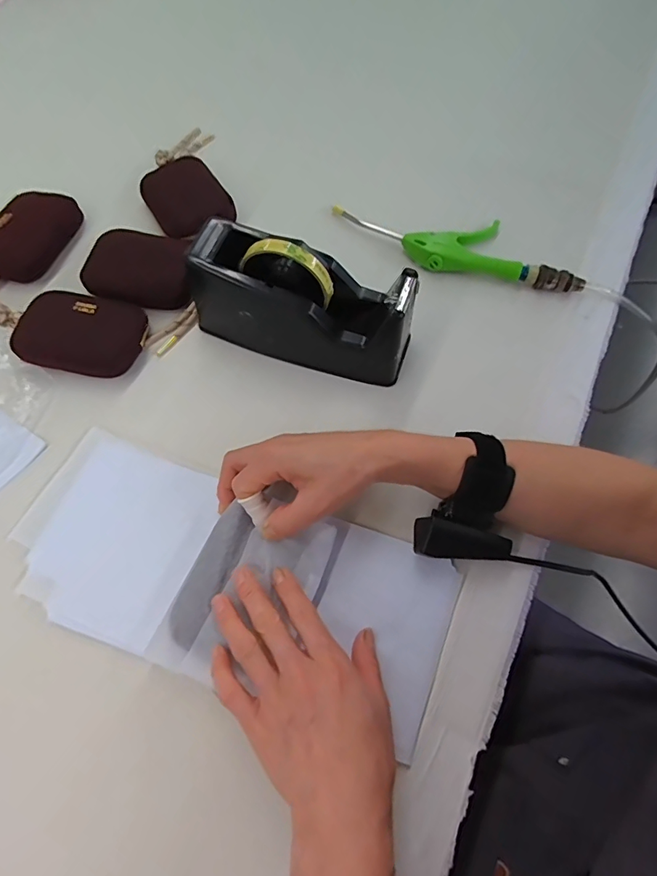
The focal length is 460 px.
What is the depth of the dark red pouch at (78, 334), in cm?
43.9
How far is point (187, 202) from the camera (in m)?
0.51
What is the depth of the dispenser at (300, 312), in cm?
42.0
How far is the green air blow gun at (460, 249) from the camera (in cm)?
50.6
